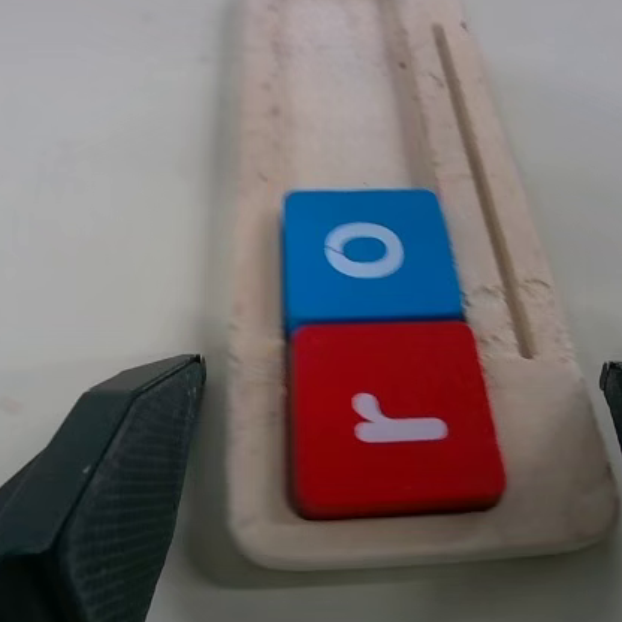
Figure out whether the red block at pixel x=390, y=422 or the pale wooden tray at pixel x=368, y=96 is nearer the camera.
red block
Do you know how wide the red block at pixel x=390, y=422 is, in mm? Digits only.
30
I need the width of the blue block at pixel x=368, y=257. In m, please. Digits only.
0.029
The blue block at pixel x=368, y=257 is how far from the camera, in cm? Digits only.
10.3
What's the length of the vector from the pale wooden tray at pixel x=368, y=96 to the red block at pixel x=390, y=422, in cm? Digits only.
9.7
